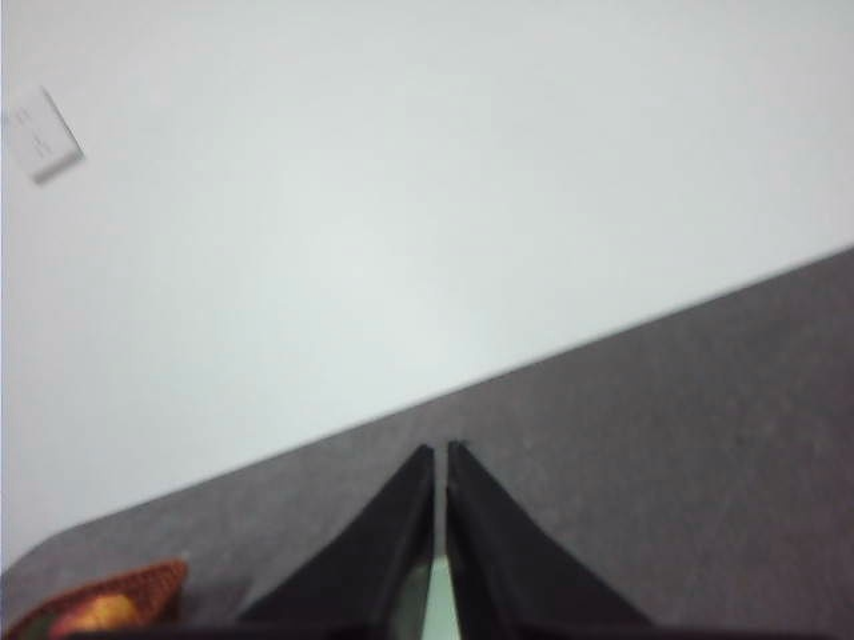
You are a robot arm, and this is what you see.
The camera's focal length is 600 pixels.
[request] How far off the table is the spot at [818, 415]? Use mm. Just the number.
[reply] 0
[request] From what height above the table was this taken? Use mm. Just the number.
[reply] 286
